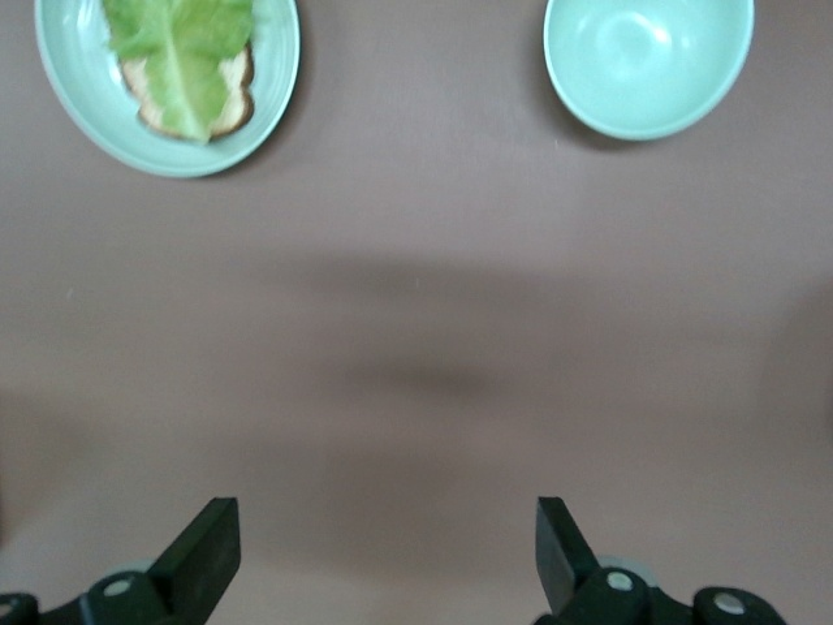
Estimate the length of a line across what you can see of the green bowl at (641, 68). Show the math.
Actual size ≈ 12.6 cm
Opposite edges: (548, 70), (739, 70)
Apparent size = 739 - 548 = 191 px
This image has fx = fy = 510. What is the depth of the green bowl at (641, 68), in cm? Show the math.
Distance from the camera = focal length * actual size / apparent size = 510 * 12.6 / 191 = 33.6 cm
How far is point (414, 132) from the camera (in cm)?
40.2
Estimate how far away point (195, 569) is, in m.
0.122
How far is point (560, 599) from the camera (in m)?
0.121
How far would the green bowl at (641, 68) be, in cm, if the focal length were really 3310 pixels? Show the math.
Distance from the camera = focal length * actual size / apparent size = 3310 * 12.6 / 191 = 218.4 cm
